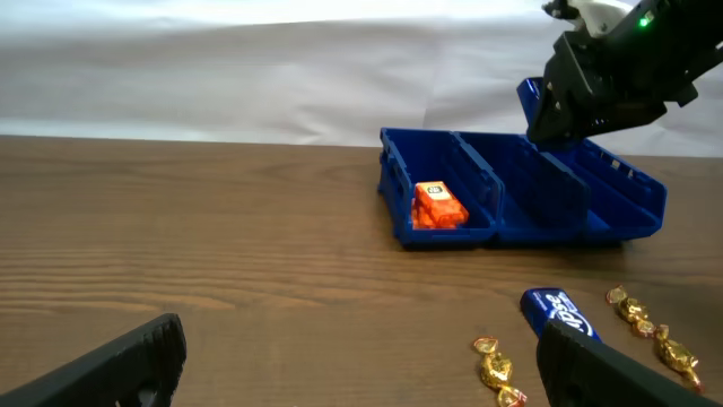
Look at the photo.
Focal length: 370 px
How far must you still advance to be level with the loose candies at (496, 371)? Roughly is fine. 12 cm
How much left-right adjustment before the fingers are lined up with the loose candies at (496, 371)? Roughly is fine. 10 cm right
